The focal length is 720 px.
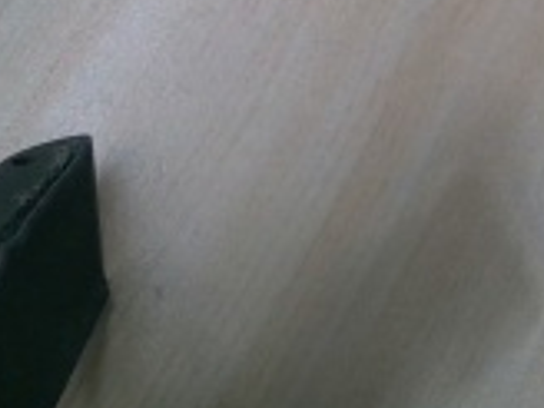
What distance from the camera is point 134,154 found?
11.0 centimetres

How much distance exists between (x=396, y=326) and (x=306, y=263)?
1.7 centimetres

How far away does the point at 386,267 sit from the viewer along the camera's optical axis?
11.2cm

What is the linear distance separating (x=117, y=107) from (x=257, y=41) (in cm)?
2.4

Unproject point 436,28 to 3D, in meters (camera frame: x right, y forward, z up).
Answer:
(0.028, 0.118, 0.030)

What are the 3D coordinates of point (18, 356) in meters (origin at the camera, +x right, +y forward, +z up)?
(-0.024, 0.072, -0.015)

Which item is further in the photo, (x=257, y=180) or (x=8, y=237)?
(x=257, y=180)

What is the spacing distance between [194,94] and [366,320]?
4.4 cm

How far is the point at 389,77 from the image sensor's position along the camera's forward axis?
0.381 ft

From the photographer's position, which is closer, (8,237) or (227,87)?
(8,237)

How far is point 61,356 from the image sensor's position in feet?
0.266

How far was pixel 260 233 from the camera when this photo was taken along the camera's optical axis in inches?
4.36

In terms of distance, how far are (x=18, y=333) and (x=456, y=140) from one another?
0.242 feet

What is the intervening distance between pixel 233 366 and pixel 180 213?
0.024 m

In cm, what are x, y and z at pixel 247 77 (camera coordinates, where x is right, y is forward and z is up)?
(-0.4, 11.3, 2.0)

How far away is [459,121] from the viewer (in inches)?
4.58

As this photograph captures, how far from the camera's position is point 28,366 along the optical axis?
74mm

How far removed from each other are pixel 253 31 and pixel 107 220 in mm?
38

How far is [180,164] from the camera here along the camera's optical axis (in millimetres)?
111

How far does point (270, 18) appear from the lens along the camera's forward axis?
11.5cm
